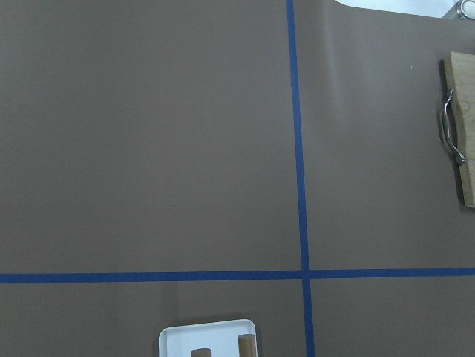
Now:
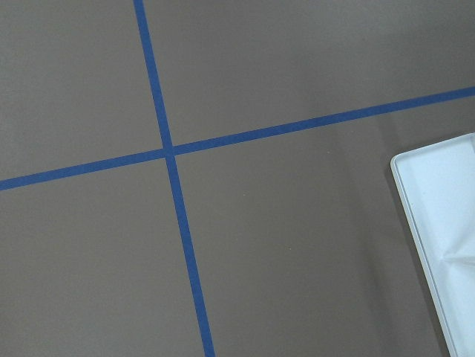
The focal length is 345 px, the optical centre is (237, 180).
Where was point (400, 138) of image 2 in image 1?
[179, 310]
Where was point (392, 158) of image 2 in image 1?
[164, 329]
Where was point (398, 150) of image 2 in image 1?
[173, 322]
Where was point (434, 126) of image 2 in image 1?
[217, 303]
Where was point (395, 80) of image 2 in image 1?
[190, 251]
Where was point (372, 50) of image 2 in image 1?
[176, 218]
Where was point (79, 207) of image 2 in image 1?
out of view
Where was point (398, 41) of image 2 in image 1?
[204, 214]
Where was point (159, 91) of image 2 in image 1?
out of view
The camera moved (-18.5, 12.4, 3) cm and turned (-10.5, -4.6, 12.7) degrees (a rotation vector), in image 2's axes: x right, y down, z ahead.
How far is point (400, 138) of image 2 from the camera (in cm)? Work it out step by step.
Same point in image 1: (179, 310)
Lens distortion: small
Without the rotation = (179, 310) rotated by (10.5, 4.6, -12.7) degrees = (231, 247)
Parallax in x = 231 − 400 = -169 px
Pixels from centre = 231 − 237 = -6 px
Depth = (focal length × move right − pixels from centre × move ahead) / parallax = (345 × (-18.5) − (-6) × 3) / (-169) = (-6382.5 − (-18)) / (-169) = -6364.5 / (-169) = 37.7 cm
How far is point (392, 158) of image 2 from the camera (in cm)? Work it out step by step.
Same point in image 1: (164, 329)
Lens distortion: small
Without the rotation = (164, 329) rotated by (10.5, 4.6, -12.7) degrees = (221, 266)
Parallax in x = 221 − 392 = -171 px
Pixels from centre = 221 − 237 = -16 px
Depth = (focal length × move right − pixels from centre × move ahead) / parallax = (345 × (-18.5) − (-16) × 3) / (-171) = (-6382.5 − (-48)) / (-171) = -6334.5 / (-171) = 37.0 cm
